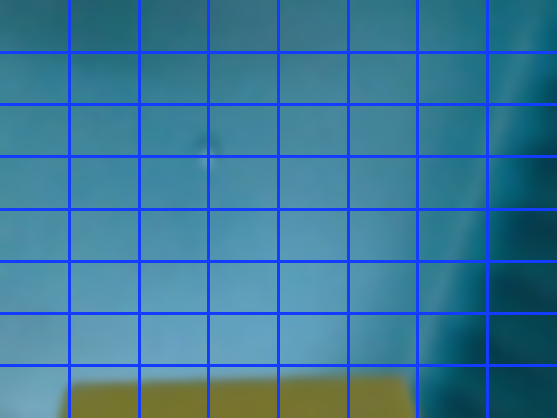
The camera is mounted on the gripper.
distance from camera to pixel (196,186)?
17.0 cm
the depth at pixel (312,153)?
17.5 cm
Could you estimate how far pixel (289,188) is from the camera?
17.5 cm
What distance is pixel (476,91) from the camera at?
17.8 cm
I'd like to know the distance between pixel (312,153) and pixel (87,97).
5.1 cm
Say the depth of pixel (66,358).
17.0 cm
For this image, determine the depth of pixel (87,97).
16.1 cm
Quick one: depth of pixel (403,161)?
17.9 cm
